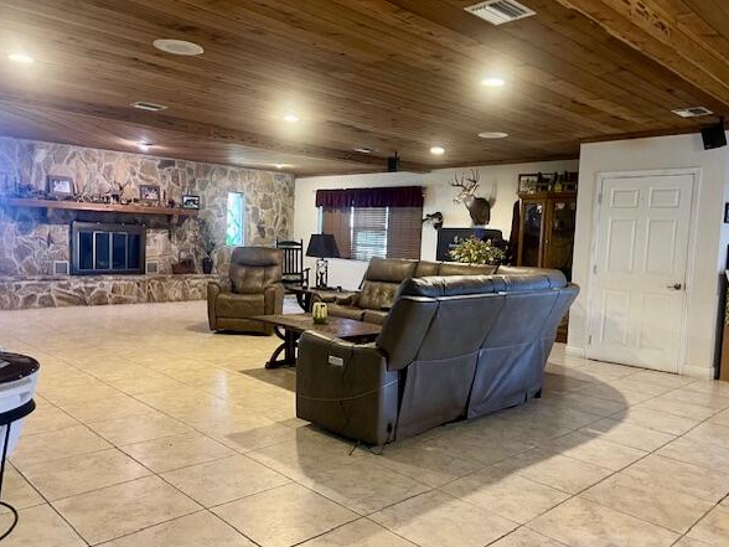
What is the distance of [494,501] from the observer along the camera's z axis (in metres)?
2.68

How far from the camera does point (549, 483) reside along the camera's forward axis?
2910 millimetres

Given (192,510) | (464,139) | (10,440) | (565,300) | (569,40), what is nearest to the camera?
(10,440)

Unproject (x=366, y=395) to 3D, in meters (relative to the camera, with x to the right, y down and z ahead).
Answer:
(0.01, 0.67, 3.16)

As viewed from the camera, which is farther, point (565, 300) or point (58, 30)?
point (565, 300)

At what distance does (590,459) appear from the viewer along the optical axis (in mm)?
3254

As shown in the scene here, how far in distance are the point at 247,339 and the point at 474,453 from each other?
3718 millimetres

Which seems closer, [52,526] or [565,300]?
[52,526]

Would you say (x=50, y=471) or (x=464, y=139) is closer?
(x=50, y=471)

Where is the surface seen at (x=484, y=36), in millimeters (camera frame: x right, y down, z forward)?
(639, -1264, 3102)

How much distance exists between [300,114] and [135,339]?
2955mm

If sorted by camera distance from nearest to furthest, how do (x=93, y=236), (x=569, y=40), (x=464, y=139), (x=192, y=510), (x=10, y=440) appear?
(x=10, y=440) < (x=192, y=510) < (x=569, y=40) < (x=464, y=139) < (x=93, y=236)

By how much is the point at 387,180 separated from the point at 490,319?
6.53m

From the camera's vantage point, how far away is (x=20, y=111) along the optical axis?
5880mm

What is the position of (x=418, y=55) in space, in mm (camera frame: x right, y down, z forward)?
(321, -1300, 3461)

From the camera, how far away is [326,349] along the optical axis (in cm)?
339

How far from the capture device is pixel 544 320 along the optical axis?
400 cm

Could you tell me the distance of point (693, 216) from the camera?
5.28m

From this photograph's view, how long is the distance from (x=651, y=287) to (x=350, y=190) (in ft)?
18.6

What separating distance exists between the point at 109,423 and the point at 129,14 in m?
2.35

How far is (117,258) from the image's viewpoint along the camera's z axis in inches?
352

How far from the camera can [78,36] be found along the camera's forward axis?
3.36 metres

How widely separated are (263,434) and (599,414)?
7.71 feet
